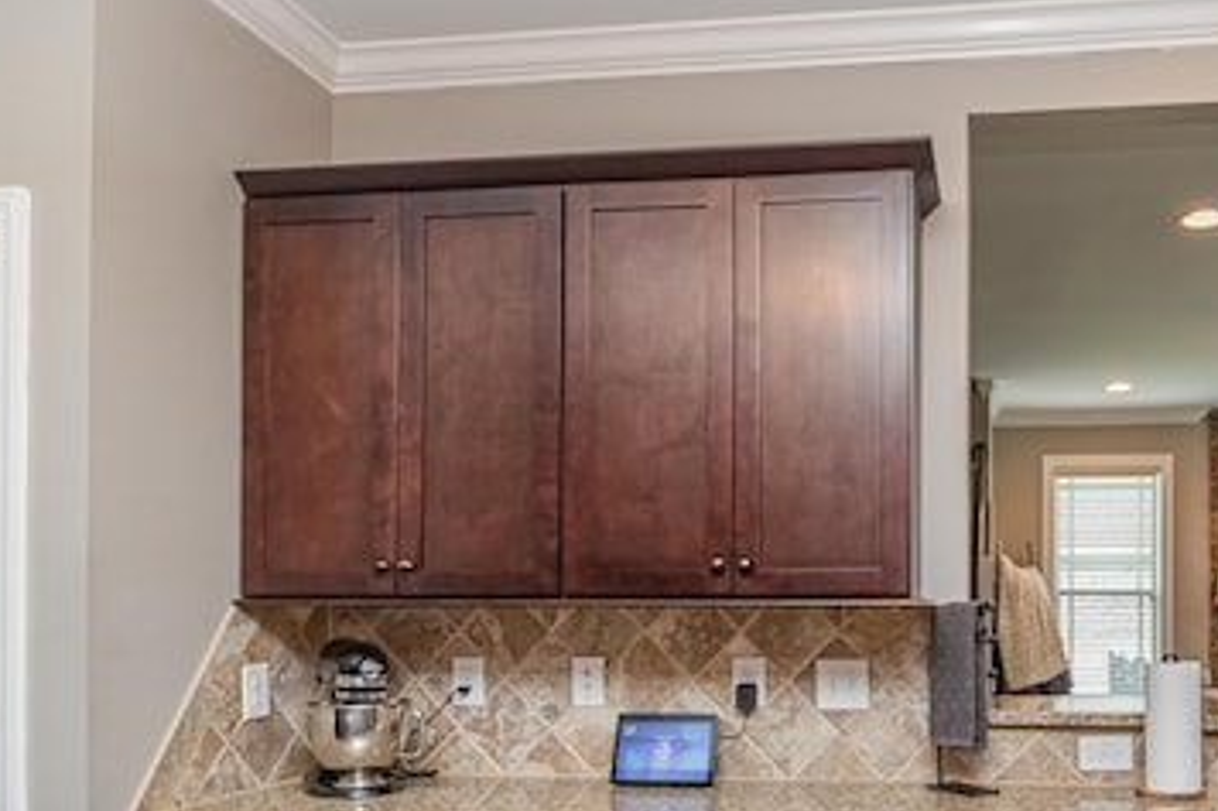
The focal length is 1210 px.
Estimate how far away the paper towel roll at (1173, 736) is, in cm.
267.4
